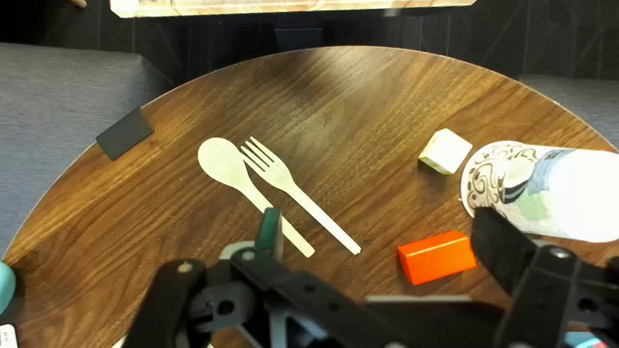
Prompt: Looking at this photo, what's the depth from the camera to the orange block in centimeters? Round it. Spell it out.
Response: Thirty-two centimetres

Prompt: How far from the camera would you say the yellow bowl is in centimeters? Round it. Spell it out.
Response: No yellow bowl in view

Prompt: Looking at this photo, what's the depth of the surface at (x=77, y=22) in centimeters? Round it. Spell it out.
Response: One hundred eleven centimetres

